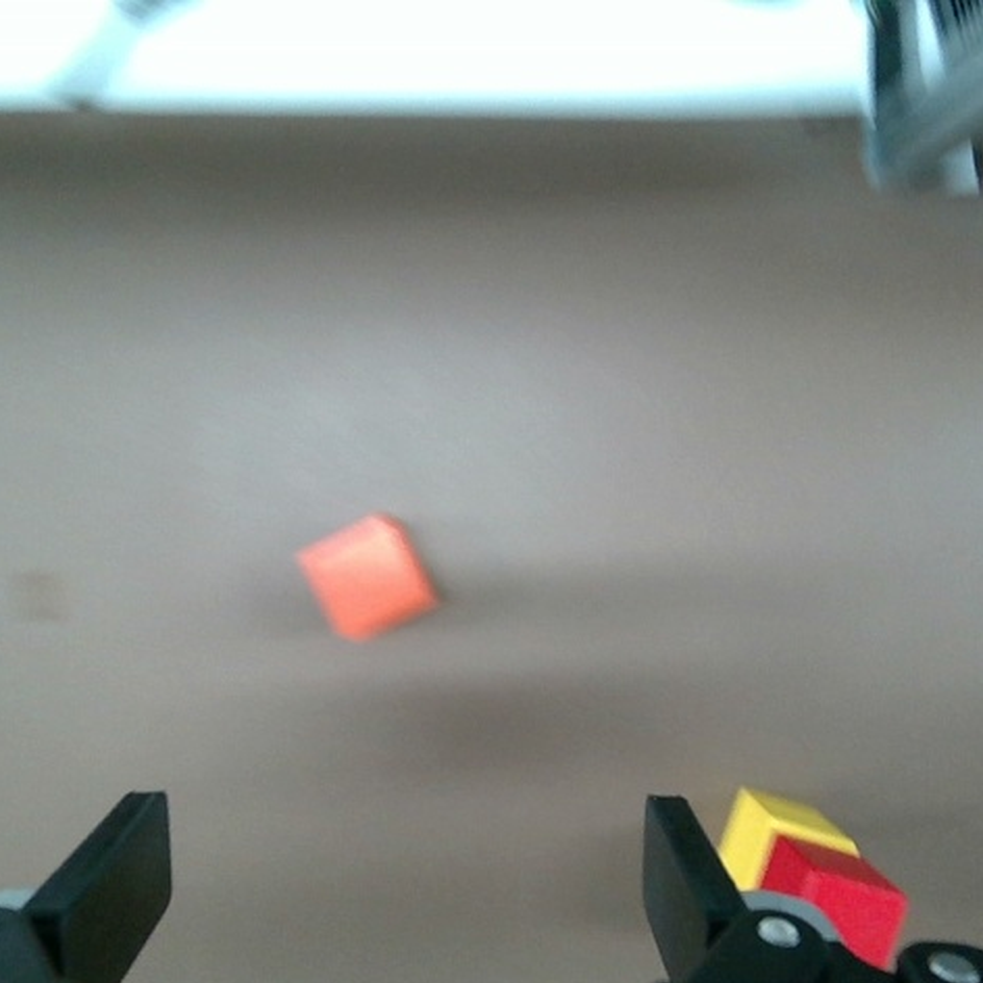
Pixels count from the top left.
Straight-line distance, gripper fingertips to the red block at (863, 904)?
A) 13.3 inches B) 35.9 inches C) 21.9 inches
Answer: A) 13.3 inches
Distance of the yellow block at (761, 817) from the gripper fingertips?
A) 14.2 inches B) 10.0 inches
Answer: A) 14.2 inches
